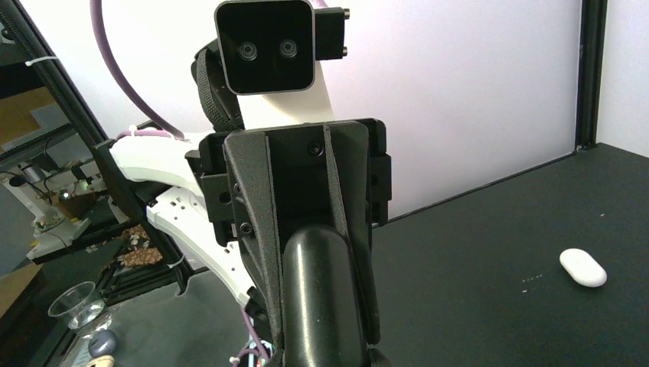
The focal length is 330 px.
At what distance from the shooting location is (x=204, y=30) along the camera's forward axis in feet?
1.900

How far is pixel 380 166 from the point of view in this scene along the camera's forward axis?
0.193 meters

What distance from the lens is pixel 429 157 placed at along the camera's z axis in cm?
75.3

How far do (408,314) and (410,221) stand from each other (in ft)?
0.796

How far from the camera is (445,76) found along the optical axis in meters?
0.683

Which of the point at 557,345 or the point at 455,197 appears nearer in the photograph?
the point at 557,345

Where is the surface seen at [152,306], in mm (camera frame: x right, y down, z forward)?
(-373, 269, 728)

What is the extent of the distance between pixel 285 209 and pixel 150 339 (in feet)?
2.170

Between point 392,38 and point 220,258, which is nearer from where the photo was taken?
point 220,258

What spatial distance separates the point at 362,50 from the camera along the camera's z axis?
0.635m

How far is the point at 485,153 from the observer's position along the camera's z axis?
0.773 metres

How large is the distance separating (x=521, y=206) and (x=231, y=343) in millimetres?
602

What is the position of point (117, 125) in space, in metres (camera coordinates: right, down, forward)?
(-0.384, -0.113, 0.620)

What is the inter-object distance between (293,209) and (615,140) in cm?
90.1

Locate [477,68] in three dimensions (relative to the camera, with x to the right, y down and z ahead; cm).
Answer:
(32.6, -24.3, 68.8)

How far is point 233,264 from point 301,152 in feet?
1.143

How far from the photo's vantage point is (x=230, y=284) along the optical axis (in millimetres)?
447

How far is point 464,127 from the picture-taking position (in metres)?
0.738

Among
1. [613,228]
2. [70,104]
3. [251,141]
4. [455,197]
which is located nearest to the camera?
[251,141]

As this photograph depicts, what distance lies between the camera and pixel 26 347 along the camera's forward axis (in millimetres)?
1846

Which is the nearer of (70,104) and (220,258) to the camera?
(220,258)

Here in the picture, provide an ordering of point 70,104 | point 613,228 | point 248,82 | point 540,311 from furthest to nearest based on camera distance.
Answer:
point 70,104
point 613,228
point 540,311
point 248,82
